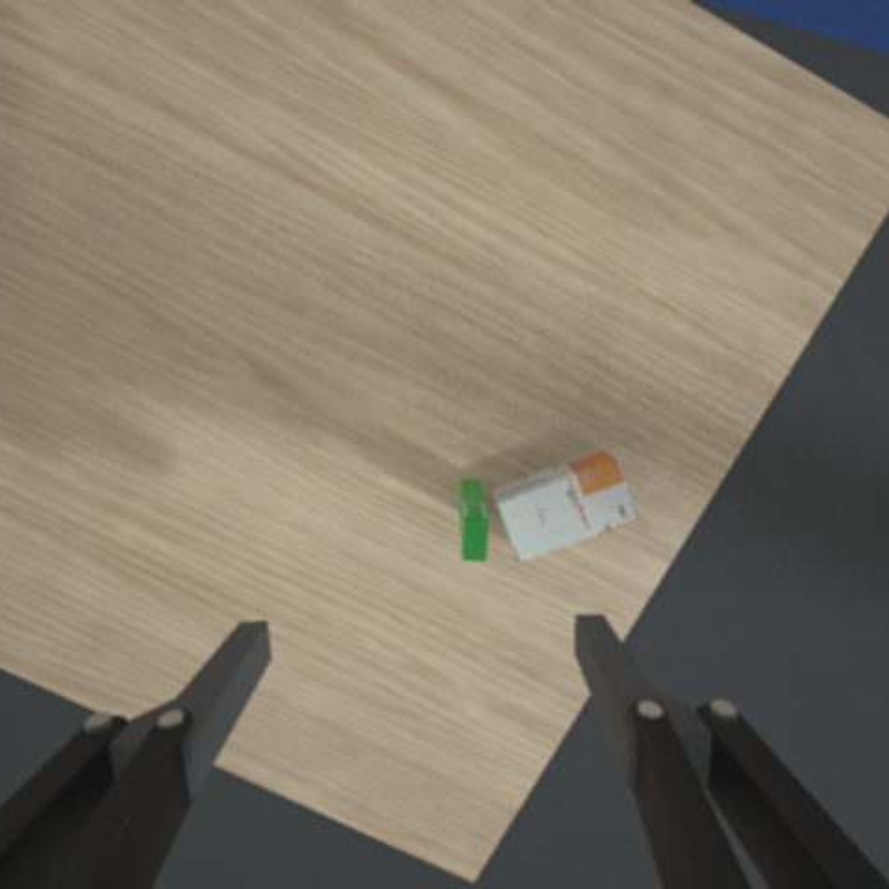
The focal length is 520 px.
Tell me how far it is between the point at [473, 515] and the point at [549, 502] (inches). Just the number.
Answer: 1.9
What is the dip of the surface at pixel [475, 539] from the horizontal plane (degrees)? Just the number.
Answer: 1
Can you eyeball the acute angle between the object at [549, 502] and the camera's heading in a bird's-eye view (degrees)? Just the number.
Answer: 64
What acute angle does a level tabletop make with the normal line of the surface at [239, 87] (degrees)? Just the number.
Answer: 90
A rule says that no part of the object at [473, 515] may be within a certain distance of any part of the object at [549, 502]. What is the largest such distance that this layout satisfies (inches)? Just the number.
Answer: 0.2
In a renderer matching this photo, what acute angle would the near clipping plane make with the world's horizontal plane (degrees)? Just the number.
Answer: 9
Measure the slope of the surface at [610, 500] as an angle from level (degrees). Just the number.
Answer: 0
